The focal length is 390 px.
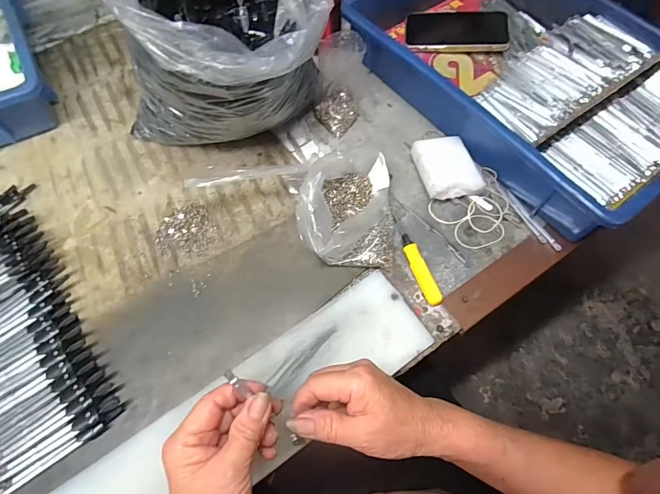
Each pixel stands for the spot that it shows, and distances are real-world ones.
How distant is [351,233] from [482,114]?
197 millimetres

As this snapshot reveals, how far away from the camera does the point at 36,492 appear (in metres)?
0.334

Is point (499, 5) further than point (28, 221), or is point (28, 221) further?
point (499, 5)

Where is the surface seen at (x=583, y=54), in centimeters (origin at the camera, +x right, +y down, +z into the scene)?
(31.5, -23.9, 48.4)

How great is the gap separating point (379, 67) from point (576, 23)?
0.859 ft

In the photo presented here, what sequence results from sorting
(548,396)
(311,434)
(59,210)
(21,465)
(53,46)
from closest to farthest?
(311,434)
(21,465)
(59,210)
(53,46)
(548,396)

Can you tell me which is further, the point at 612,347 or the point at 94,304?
the point at 612,347

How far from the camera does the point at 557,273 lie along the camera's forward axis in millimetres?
1082

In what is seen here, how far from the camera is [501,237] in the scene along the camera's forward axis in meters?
0.440

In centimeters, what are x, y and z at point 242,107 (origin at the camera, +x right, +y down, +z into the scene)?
(-8.9, -14.1, 39.5)

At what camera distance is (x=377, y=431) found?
27.3 cm

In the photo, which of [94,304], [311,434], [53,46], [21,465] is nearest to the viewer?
[311,434]

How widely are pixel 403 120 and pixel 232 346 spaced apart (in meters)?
0.357

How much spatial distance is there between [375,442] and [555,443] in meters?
0.143

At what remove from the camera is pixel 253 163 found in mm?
493

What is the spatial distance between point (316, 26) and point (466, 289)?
0.302 m

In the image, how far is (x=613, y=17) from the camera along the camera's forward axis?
50.5 cm

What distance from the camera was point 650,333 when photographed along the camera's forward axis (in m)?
1.003

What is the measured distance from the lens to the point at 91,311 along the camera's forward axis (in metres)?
0.404

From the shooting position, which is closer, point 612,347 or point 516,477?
point 516,477

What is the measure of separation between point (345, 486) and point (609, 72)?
0.713 m

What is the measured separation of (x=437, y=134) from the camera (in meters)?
0.509

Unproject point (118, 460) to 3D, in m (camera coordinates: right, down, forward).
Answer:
(-0.181, 0.182, 0.333)
